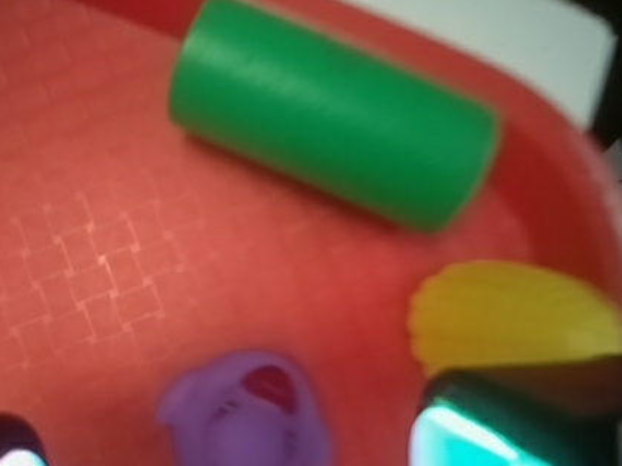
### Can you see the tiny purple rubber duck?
Yep.

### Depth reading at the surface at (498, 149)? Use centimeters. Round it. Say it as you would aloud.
Twelve centimetres.

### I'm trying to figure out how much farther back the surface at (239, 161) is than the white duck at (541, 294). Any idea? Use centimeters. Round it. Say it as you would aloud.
Not found.

